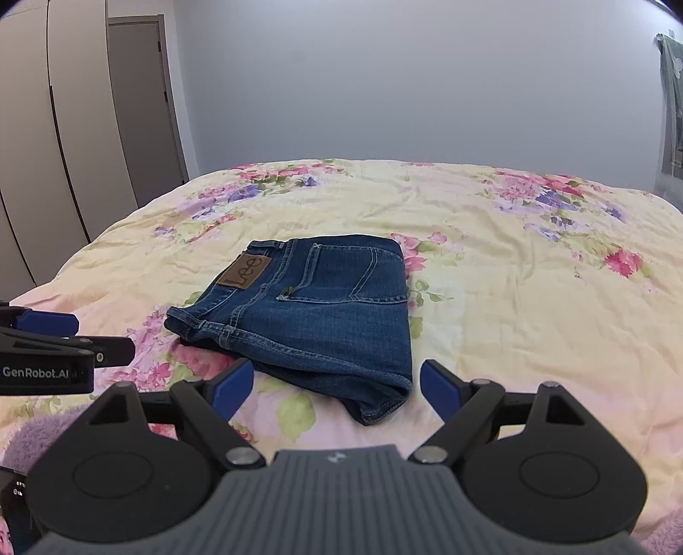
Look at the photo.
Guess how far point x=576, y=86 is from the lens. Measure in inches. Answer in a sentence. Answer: Point x=576, y=86 sits 47.3 in from the camera.
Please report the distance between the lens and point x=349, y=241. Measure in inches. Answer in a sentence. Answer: Point x=349, y=241 sits 17.7 in from the camera.
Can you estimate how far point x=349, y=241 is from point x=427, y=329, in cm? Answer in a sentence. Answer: The distance of point x=427, y=329 from point x=349, y=241 is about 17.3 cm.
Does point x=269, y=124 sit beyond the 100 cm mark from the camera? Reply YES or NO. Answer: YES
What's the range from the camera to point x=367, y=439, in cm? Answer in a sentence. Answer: Point x=367, y=439 has a depth from the camera of 24.7 cm.
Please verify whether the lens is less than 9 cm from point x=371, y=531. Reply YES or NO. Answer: YES
